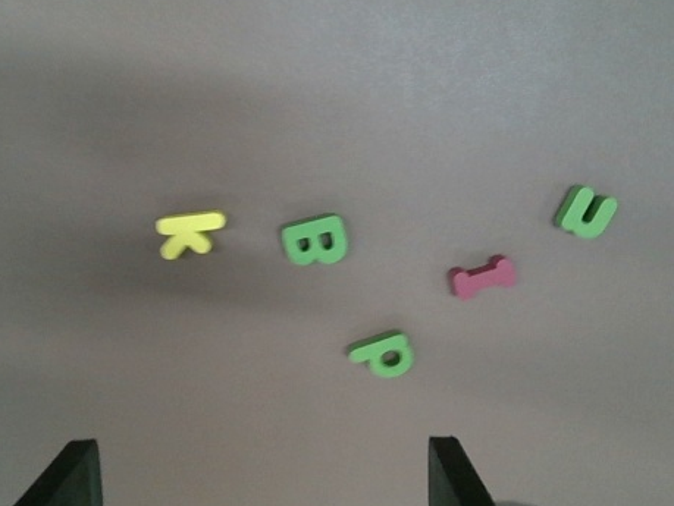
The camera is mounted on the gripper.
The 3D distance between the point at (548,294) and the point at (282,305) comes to 6 inches.
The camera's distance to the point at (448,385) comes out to 13 inches.
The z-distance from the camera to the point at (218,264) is 12 inches.
